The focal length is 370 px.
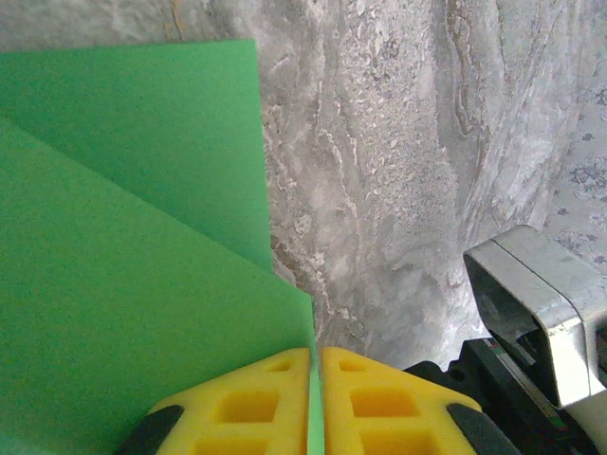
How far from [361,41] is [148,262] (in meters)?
0.078

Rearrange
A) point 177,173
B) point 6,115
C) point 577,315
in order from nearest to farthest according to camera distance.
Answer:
point 6,115 < point 177,173 < point 577,315

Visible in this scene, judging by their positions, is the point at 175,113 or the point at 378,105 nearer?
the point at 175,113

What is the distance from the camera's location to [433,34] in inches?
5.03

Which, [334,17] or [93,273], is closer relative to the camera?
[93,273]

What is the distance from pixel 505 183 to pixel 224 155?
0.850 feet

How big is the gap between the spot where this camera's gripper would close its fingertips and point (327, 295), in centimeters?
3.3

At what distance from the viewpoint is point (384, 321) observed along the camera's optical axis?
16.7cm

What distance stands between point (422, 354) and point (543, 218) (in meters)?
0.381

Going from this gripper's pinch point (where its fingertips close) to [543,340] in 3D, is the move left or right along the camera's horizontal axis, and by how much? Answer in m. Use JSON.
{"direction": "right", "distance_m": 0.064}

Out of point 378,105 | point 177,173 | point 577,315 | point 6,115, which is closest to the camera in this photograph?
point 6,115

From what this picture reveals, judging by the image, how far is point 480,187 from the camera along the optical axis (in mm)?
224

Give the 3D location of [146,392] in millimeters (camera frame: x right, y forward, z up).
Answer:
(-29, 66, -30)

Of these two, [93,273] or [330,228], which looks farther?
[330,228]

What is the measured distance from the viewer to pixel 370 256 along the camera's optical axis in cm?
13.8

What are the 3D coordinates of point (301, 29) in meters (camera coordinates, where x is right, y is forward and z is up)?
(-0.002, 0.081, 0.044)

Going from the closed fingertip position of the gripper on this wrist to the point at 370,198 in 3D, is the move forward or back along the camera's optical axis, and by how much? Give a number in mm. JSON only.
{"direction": "forward", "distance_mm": 33}

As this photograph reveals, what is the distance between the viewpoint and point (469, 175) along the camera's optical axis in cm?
20.3

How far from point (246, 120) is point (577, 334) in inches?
3.80

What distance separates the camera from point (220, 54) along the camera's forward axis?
6.7 centimetres

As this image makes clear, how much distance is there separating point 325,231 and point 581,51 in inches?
16.00

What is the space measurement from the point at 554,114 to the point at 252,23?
1.218ft

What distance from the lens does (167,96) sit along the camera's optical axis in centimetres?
6.4

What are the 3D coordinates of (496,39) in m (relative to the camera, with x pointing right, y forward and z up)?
(0.090, 0.175, 0.090)

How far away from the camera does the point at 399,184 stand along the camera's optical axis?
0.140m

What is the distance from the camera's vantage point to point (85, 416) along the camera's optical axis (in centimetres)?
6.1

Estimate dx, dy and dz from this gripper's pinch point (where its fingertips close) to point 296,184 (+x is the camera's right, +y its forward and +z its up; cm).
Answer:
(-0.4, 0.2, 4.6)
